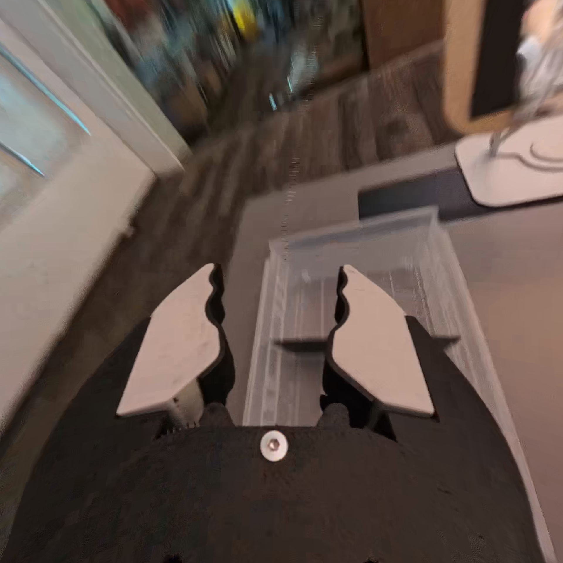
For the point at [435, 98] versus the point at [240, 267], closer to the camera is the point at [240, 267].
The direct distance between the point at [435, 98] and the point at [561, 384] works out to 205.2 cm.
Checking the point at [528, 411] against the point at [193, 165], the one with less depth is the point at [528, 411].
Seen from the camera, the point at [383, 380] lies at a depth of 6.7 cm.
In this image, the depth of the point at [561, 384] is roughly 23.3 cm.
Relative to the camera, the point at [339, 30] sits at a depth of 234.9 cm.
